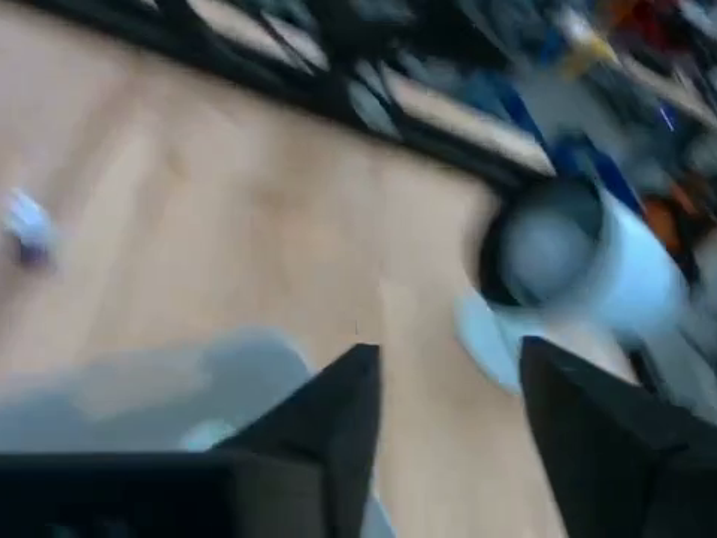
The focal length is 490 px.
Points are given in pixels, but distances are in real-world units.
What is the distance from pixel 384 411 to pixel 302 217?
187 millimetres

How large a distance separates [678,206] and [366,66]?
2.51 metres

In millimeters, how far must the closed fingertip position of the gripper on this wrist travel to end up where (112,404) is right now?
239

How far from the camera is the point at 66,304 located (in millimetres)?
306

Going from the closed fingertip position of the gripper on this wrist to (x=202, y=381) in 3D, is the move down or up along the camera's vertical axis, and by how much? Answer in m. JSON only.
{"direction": "down", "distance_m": 0.050}

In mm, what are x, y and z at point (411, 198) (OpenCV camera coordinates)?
(59, -78, 529)

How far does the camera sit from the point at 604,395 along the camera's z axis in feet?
0.24

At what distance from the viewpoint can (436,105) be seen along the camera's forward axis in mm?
684

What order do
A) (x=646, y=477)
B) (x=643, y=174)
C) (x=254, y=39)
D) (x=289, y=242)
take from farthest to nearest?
(x=643, y=174), (x=254, y=39), (x=289, y=242), (x=646, y=477)

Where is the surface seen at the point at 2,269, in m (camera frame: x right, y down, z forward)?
(-0.208, 0.000, 0.305)

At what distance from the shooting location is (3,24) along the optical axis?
43.9 cm

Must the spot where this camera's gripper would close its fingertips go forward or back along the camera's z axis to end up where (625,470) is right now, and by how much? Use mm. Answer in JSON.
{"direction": "back", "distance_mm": 45}

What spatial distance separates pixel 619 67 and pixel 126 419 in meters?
2.39

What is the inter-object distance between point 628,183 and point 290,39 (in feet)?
9.17

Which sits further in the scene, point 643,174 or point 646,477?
point 643,174

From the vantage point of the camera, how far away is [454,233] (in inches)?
20.45

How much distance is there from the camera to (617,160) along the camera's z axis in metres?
3.00

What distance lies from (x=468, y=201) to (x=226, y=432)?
39.2 cm

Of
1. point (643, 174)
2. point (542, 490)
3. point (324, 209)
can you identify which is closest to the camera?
point (542, 490)

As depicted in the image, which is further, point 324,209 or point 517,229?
point 324,209

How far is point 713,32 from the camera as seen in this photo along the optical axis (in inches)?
132.59

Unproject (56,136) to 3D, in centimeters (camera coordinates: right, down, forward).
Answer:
(-22.4, -9.9, 38.4)

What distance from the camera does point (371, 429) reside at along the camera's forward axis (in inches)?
3.47

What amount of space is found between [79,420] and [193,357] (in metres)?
0.07

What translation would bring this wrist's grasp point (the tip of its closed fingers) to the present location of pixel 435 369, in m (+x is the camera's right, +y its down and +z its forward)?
(0.041, 0.062, 0.280)

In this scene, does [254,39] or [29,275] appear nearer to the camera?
[29,275]

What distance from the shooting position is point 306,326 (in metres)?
0.36
